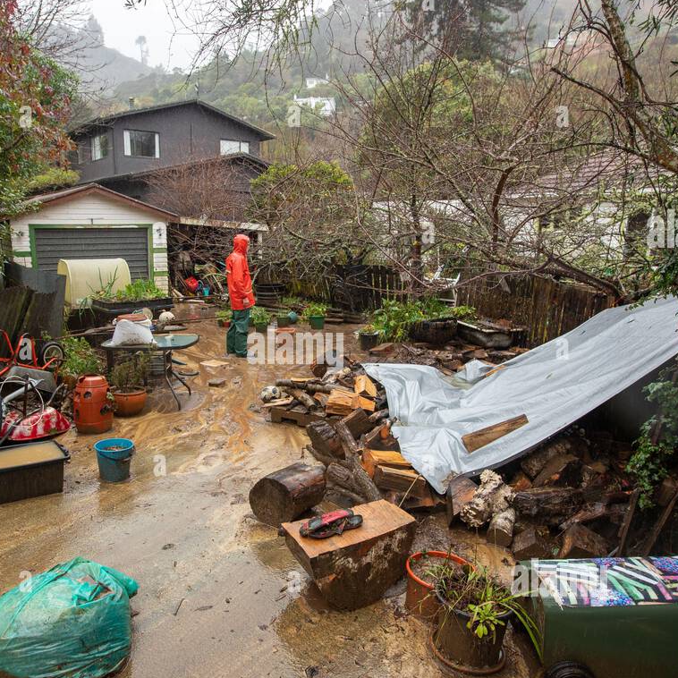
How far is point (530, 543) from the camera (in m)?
4.598
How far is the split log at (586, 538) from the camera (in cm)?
432.4
